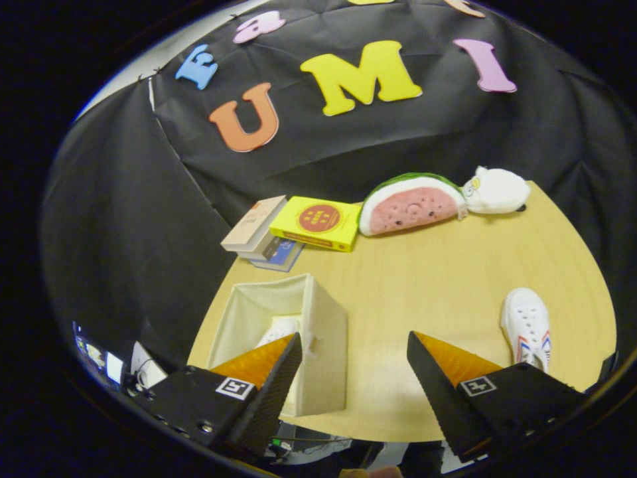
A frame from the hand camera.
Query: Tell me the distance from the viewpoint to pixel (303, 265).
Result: Around 0.64 m.
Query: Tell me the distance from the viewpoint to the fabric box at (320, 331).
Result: Around 0.30 m.
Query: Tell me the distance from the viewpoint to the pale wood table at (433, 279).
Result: Around 0.41 m.
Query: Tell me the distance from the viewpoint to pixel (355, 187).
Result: Around 0.85 m.
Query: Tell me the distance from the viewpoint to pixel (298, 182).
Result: Around 0.91 m.
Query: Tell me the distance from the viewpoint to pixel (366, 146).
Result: Around 0.72 m.
